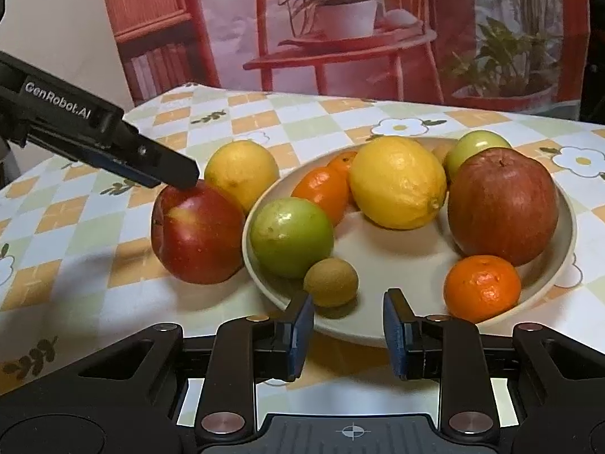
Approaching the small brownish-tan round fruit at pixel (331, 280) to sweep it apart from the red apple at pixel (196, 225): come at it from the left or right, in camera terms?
Left.

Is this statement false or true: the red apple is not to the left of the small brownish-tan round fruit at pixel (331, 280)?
False.

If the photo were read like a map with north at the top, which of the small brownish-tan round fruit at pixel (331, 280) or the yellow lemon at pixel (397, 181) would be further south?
The small brownish-tan round fruit.

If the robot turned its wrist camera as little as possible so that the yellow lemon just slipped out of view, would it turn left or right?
Left.

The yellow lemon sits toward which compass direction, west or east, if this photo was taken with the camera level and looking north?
East.

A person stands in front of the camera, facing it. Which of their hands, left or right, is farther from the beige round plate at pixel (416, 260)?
Right.

